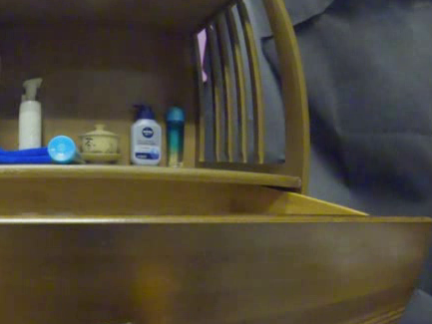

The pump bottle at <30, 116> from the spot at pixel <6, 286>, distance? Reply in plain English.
Straight-line distance, the pump bottle at <30, 116> to the spot at pixel <6, 286>: 52.9 centimeters.
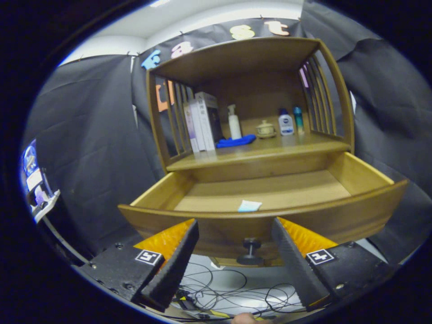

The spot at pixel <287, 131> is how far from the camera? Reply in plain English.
The spot at pixel <287, 131> has a depth from the camera of 56.6 centimeters.
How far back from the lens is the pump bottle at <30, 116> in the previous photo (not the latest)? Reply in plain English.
Judging by eye, the pump bottle at <30, 116> in the previous photo (not the latest) is 52.5 centimeters from the camera.
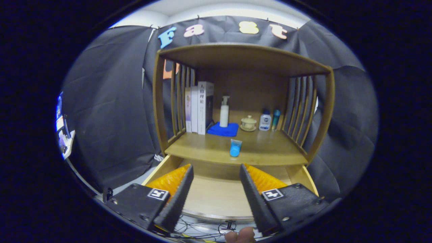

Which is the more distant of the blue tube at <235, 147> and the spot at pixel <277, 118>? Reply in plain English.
Of the blue tube at <235, 147> and the spot at pixel <277, 118>, the one sitting further away is the spot at pixel <277, 118>.
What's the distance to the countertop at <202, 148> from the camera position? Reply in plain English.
Measured from the camera, the countertop at <202, 148> is 37.5 centimeters away.
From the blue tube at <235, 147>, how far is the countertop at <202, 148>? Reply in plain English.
As the crow flies, the blue tube at <235, 147> to the countertop at <202, 148> is 11.8 centimeters.
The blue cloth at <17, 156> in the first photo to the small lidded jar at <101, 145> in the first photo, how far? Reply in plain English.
The real-world distance between the blue cloth at <17, 156> in the first photo and the small lidded jar at <101, 145> in the first photo is approximately 15.9 centimeters.
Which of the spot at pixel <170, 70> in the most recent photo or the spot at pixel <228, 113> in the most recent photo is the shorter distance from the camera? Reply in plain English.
For the spot at pixel <170, 70> in the most recent photo versus the spot at pixel <228, 113> in the most recent photo, closer to the camera is the spot at pixel <228, 113> in the most recent photo.
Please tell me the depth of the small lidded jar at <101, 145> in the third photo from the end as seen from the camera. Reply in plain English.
The distance between the lens and the small lidded jar at <101, 145> in the third photo from the end is 55.3 centimeters.
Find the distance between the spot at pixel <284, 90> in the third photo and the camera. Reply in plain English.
In camera coordinates, the spot at pixel <284, 90> in the third photo has a depth of 50.3 centimeters.
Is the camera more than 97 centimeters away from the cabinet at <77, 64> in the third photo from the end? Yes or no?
No.
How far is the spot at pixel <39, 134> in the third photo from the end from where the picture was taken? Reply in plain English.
The distance between the lens and the spot at pixel <39, 134> in the third photo from the end is 53.8 centimeters.
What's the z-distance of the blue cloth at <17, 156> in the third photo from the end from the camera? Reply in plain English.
Measured from the camera, the blue cloth at <17, 156> in the third photo from the end is 42.9 centimeters away.
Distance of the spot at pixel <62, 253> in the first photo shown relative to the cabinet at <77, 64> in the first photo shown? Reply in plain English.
The segment joining the cabinet at <77, 64> in the first photo shown and the spot at pixel <62, 253> in the first photo shown has a length of 61.6 centimeters.
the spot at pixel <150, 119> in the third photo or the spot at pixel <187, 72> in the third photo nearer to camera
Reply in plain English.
Of the spot at pixel <187, 72> in the third photo and the spot at pixel <150, 119> in the third photo, the one nearer the lens is the spot at pixel <187, 72> in the third photo.
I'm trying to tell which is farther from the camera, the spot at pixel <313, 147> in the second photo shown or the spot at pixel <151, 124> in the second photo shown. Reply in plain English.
Checking the spot at pixel <313, 147> in the second photo shown against the spot at pixel <151, 124> in the second photo shown, the farther from the camera turns out to be the spot at pixel <151, 124> in the second photo shown.
